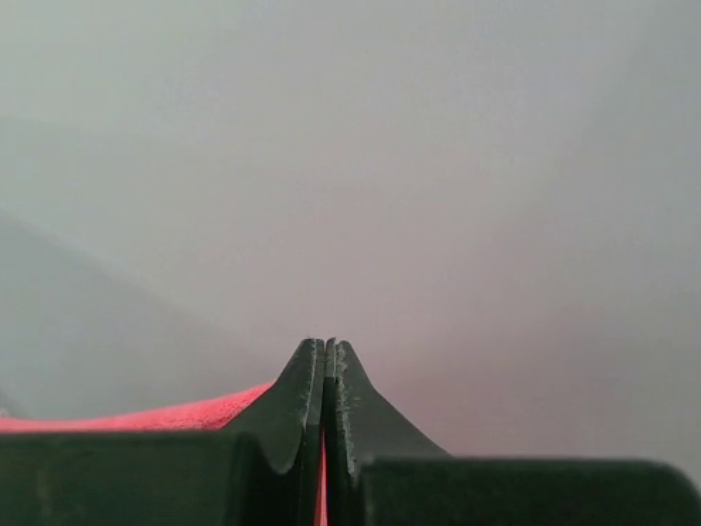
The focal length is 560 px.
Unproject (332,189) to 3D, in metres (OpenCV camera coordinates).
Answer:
(-0.012, -0.048, 0.368)

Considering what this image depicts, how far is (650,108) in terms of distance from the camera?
27.4 centimetres

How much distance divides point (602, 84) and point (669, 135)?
0.041 meters

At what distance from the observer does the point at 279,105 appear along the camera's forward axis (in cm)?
35.9

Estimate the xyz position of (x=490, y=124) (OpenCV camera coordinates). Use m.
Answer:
(0.076, -0.075, 0.308)

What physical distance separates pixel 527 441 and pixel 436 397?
0.227 feet

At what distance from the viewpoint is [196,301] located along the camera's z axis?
1.534ft

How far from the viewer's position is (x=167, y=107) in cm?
39.8

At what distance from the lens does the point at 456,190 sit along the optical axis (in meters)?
0.332

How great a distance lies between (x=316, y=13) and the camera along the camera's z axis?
1.063ft

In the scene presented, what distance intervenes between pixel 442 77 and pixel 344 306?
0.172 meters

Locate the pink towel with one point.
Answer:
(121, 423)

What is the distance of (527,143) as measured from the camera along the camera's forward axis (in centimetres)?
30.4

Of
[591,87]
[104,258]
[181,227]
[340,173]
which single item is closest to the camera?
[591,87]

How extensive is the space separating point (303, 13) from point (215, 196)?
5.79 inches

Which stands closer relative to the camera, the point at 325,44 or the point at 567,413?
the point at 325,44

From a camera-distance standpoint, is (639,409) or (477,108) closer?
(477,108)

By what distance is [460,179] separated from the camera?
1.077 ft
